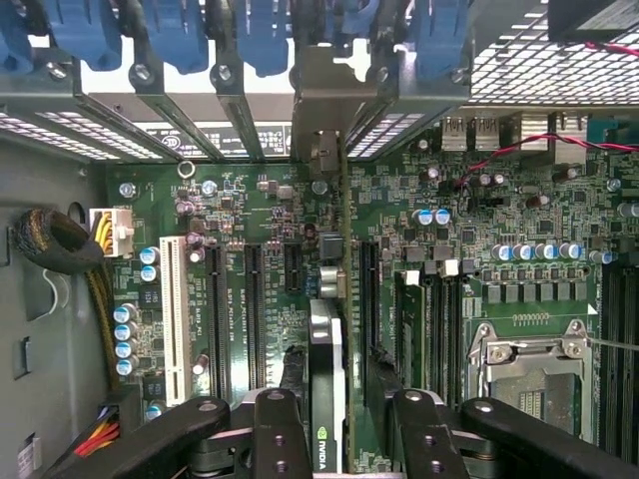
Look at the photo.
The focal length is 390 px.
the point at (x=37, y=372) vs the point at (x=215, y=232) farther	The point at (x=215, y=232)
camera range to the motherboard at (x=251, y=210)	0.209 metres
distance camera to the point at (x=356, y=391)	0.217 metres
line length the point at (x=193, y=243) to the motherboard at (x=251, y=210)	0.035 metres
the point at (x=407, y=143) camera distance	0.211 metres
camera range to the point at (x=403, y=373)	0.218 metres
